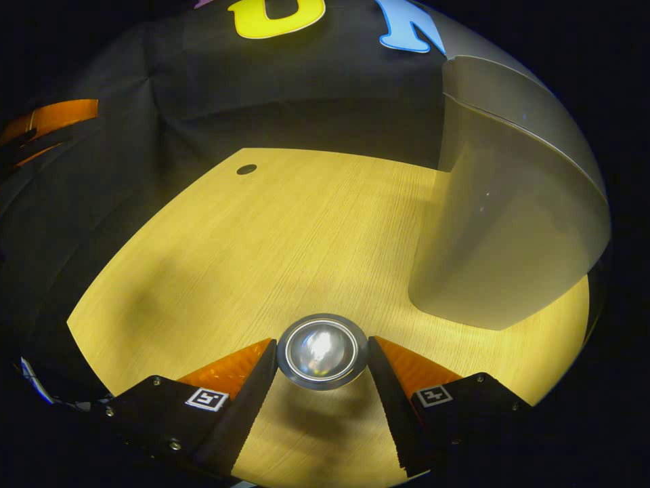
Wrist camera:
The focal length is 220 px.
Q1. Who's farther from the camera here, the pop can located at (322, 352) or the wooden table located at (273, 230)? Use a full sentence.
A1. Of the pop can located at (322, 352) and the wooden table located at (273, 230), the one with the larger depth is the wooden table.

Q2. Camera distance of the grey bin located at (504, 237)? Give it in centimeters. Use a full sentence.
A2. Measured from the camera, the grey bin located at (504, 237) is 10.3 centimetres away.

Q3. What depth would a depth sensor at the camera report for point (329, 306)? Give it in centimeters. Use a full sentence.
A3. The range from the camera to point (329, 306) is 24.0 centimetres.

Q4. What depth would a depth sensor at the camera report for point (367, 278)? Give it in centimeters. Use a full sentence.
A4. Point (367, 278) lies at roughly 26.2 centimetres from the camera.

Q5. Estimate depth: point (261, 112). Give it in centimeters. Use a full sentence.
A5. The distance from the camera to point (261, 112) is 46.1 centimetres.

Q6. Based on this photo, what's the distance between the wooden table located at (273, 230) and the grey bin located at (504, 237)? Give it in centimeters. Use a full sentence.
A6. A string stretched from the wooden table located at (273, 230) to the grey bin located at (504, 237) would measure 29.8 centimetres.

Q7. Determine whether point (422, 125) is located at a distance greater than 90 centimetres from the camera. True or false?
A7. false

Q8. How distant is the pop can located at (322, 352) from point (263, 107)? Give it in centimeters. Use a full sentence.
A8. The estimated distance from the pop can located at (322, 352) to point (263, 107) is 60.8 centimetres.

